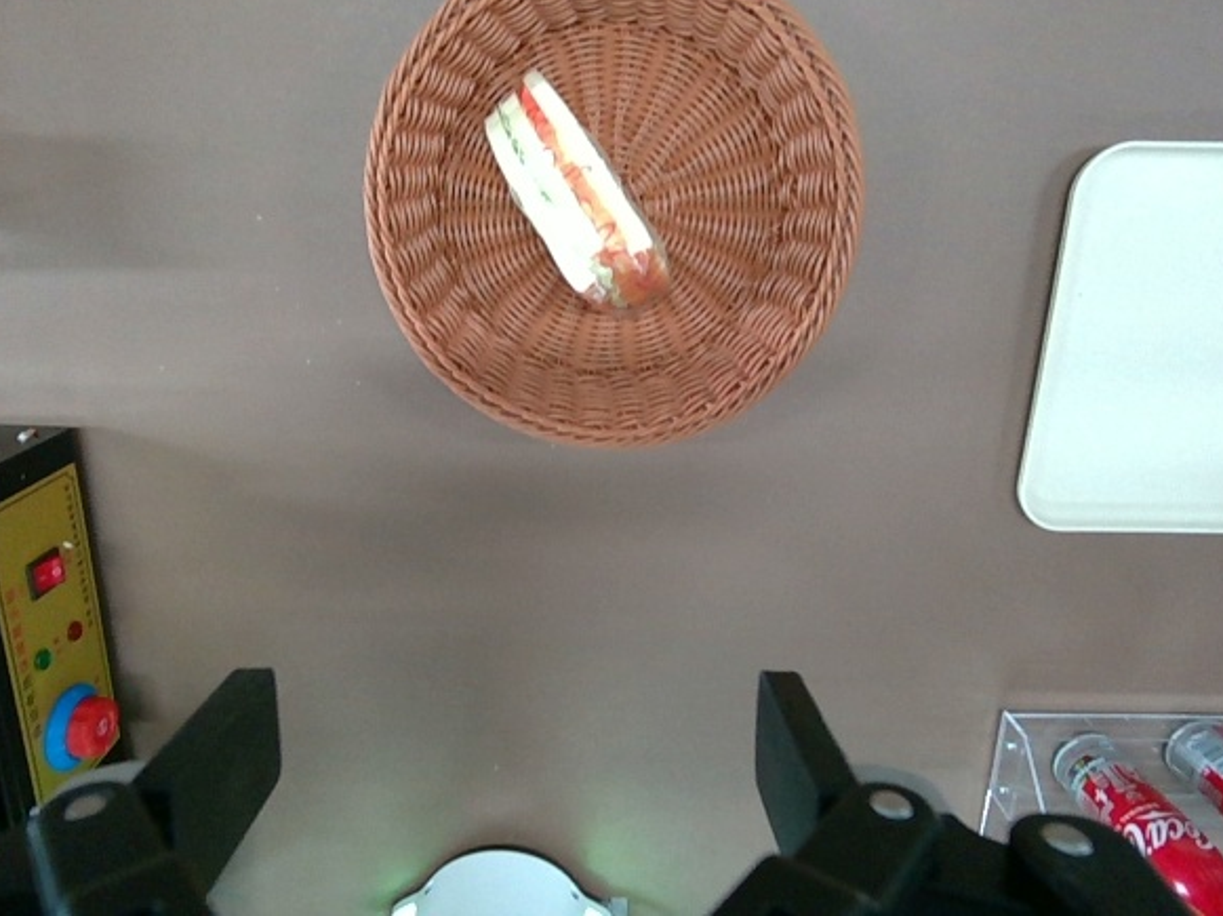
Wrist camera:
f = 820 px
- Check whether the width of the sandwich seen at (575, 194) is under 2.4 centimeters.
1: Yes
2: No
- 2
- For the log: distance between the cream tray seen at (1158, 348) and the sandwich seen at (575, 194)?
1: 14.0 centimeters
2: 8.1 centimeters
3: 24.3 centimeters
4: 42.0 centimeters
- 4
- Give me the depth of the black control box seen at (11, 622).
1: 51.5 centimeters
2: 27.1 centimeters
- 1
